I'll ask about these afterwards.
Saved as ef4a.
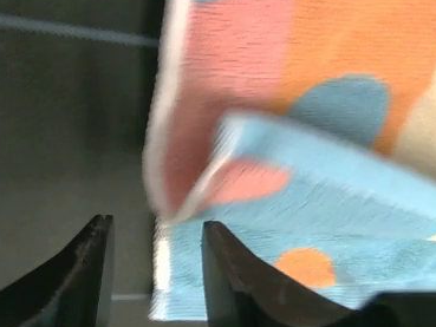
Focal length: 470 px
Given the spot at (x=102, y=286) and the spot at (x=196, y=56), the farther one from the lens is the spot at (x=196, y=56).
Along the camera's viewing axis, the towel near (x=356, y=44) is 16.5 cm out.
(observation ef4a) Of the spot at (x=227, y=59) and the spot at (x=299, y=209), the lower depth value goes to the spot at (x=227, y=59).
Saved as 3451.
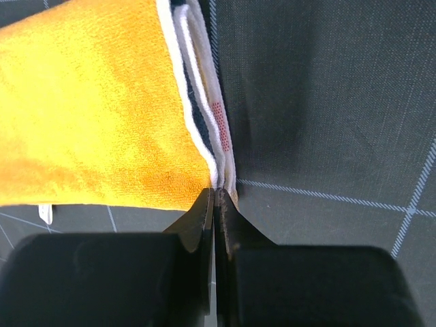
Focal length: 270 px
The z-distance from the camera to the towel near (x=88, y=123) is 16.7 cm.
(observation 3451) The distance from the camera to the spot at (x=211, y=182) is 15.0 cm.
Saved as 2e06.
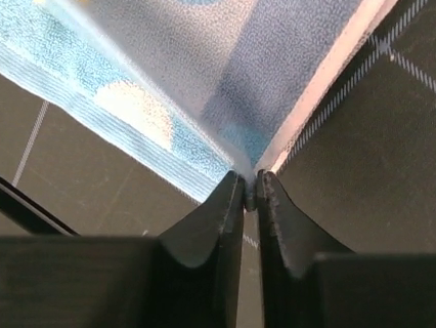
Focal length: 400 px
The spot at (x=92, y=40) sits 17.1 cm from the camera.
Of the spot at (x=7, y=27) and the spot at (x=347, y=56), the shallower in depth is the spot at (x=347, y=56).
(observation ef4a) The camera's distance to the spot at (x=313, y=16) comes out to 15.6 cm.
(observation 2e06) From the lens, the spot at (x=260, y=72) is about 15.1 cm away.
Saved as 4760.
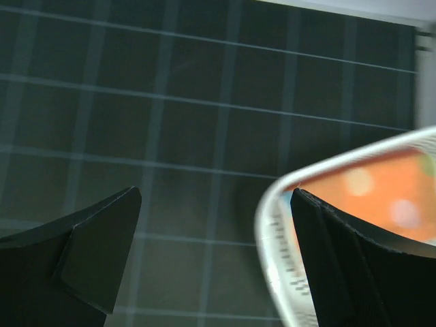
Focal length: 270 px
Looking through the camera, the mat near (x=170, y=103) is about 41.5 cm away.
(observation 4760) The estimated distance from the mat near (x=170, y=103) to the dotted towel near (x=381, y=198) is 35.4 cm.
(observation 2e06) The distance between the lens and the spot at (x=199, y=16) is 15.0 cm.
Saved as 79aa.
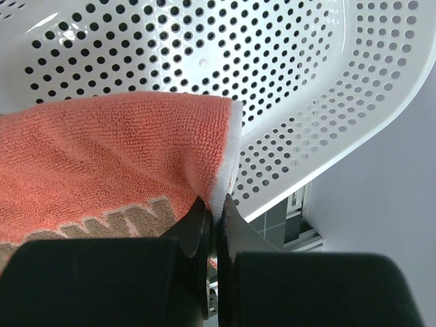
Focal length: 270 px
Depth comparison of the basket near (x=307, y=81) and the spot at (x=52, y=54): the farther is the basket near (x=307, y=81).
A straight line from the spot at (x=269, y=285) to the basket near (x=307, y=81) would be 29.9 cm long.
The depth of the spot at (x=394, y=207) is 33.2 cm.
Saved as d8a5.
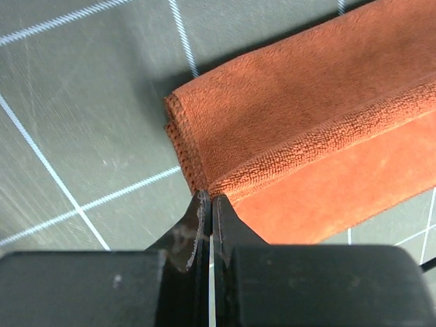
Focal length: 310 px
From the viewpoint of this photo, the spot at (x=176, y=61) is 17.9 cm away.
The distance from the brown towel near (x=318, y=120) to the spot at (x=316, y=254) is 13.9 cm.
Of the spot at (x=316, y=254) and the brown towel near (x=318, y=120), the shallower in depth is the spot at (x=316, y=254).
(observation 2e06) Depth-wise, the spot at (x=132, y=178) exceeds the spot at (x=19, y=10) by 2.7 cm.
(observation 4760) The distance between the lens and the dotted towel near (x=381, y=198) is 40.3 cm.
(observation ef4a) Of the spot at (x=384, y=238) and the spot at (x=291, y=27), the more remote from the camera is the spot at (x=384, y=238).
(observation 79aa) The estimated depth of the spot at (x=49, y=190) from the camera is 14.6 cm.
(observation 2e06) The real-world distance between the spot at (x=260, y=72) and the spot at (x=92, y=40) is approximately 7.4 cm.
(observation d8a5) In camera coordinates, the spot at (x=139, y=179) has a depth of 20.9 cm.
